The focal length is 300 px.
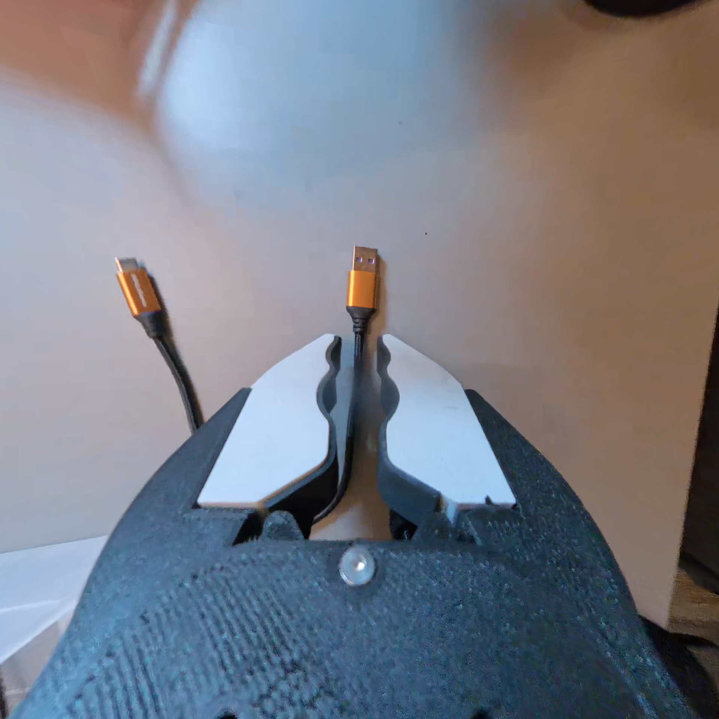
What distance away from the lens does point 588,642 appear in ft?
0.138

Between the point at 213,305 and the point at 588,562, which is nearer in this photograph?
the point at 588,562

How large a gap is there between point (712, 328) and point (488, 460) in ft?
0.611

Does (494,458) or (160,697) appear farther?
(494,458)

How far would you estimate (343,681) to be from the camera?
0.127 ft

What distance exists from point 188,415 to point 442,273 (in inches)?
5.82

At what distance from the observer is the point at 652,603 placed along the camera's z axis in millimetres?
171

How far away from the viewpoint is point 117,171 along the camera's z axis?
14.6 cm

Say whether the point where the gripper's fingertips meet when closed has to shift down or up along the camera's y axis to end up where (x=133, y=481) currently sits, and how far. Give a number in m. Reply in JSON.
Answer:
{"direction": "down", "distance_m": 0.072}

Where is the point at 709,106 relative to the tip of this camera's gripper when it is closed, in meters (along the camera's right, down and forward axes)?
(0.179, -0.120, 0.010)

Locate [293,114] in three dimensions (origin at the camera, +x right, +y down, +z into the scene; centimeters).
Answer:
(-3.2, -12.0, 14.7)

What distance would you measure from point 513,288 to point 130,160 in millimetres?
200

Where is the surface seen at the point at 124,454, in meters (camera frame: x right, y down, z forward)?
(-0.121, 0.049, 0.156)

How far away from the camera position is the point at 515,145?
0.152 m

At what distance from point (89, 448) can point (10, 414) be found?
4.2cm

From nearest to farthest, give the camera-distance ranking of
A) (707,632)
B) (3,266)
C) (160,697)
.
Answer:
1. (160,697)
2. (3,266)
3. (707,632)

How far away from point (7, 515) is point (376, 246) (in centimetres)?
23.4

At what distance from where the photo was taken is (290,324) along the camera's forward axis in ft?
0.508

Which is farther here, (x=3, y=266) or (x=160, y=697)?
(x=3, y=266)

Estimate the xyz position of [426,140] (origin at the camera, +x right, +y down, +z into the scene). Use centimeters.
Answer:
(3.3, -10.9, 15.1)

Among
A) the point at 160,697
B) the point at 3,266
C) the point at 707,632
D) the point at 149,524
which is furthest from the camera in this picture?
the point at 707,632

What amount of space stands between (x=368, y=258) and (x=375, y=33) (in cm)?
10.8

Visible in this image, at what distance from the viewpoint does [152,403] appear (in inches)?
6.09

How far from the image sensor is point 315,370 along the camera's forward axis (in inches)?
4.04

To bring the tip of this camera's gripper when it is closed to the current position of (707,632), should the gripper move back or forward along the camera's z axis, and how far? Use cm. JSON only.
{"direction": "forward", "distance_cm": 11.4}

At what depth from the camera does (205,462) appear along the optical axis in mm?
71

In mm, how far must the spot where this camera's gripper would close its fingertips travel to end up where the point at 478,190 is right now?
98
